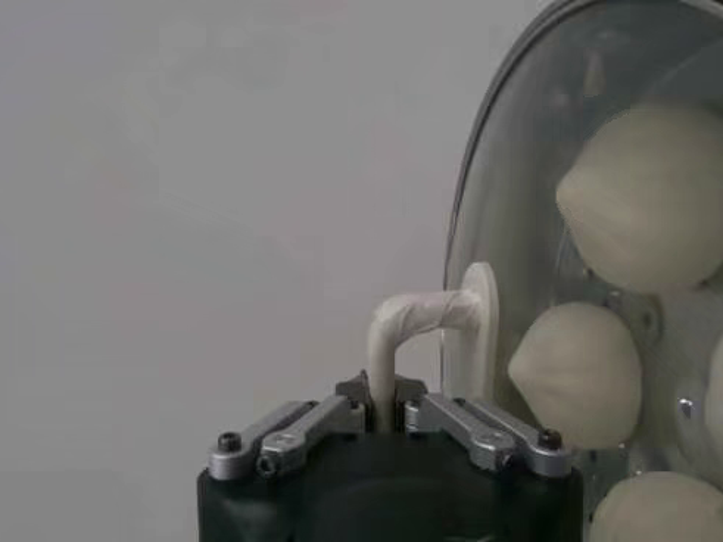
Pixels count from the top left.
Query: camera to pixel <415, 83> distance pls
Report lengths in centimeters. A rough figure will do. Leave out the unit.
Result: 47
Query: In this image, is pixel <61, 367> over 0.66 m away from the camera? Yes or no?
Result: No
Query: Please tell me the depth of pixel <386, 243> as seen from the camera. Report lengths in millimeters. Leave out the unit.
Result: 479
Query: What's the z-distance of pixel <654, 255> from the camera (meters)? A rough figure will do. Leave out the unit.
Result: 0.19
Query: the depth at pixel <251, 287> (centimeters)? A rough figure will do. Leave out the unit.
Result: 47
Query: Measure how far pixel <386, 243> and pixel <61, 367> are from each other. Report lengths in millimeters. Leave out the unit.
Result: 334
